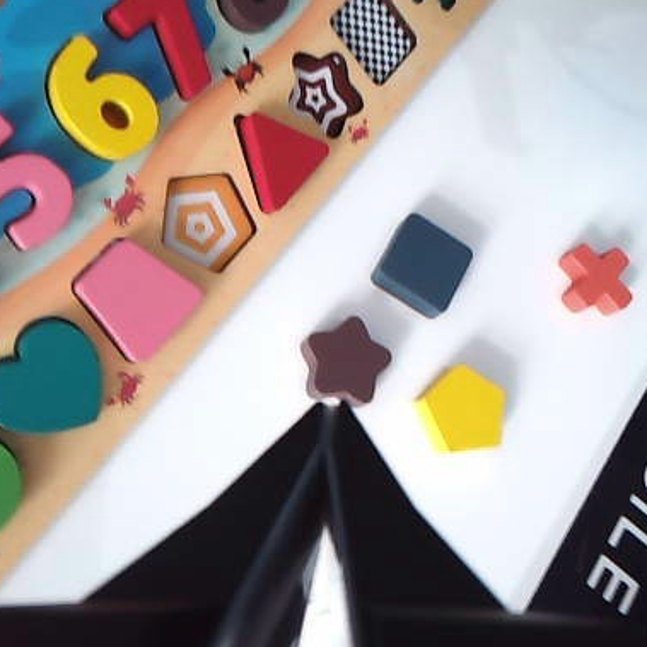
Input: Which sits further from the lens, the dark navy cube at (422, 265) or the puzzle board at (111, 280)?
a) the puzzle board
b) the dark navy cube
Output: b)
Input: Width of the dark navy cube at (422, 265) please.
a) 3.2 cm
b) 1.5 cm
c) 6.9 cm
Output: a)
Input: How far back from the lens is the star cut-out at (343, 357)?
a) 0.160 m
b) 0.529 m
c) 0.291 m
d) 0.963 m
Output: c)
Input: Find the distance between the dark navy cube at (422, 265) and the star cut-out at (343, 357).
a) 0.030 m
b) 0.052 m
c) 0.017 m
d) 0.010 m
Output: b)
